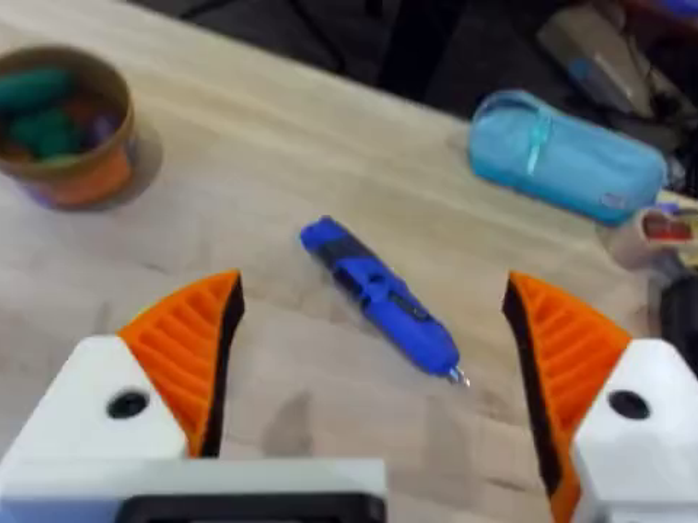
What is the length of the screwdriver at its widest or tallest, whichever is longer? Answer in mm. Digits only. 226
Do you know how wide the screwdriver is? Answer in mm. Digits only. 50
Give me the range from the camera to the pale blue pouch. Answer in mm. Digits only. 607
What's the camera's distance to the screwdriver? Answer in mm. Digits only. 506
